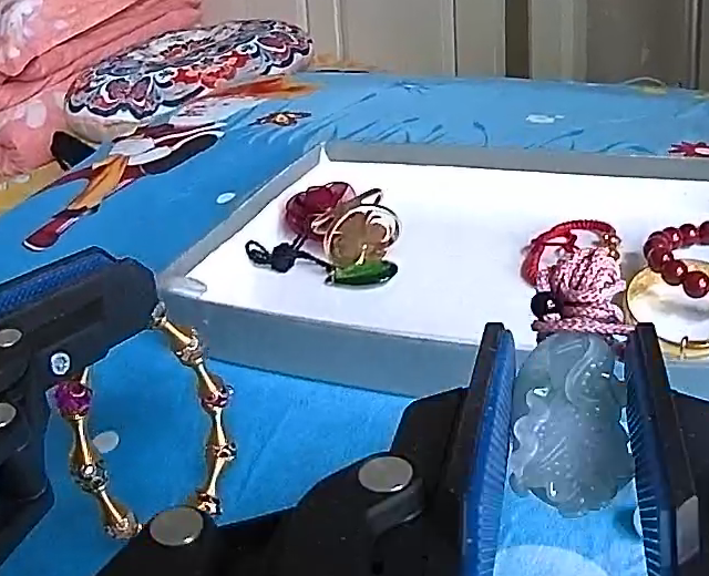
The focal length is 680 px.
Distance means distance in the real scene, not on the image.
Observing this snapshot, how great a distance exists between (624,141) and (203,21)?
1.143 m

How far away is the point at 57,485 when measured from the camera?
0.243m

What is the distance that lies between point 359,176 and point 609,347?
1.005 feet

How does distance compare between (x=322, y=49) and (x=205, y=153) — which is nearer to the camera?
(x=205, y=153)

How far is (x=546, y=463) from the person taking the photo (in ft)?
0.350

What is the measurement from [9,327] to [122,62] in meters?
0.868

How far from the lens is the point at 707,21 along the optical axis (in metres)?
0.743

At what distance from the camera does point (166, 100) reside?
81.3 cm

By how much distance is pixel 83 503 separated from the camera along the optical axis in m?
0.233

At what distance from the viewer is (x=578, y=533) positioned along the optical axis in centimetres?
19.2

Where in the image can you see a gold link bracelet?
(155, 423)

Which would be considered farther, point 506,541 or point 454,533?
point 506,541

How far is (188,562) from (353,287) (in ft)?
0.853

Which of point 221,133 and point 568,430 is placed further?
point 221,133

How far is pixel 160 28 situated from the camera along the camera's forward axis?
1.239 m

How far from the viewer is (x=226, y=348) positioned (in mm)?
287

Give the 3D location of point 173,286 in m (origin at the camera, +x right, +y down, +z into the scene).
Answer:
(-0.081, 0.001, 0.295)

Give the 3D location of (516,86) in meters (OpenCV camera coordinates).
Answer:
(0.136, -0.172, 0.554)

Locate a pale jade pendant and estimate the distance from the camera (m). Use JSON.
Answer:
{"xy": [569, 427], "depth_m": 0.106}
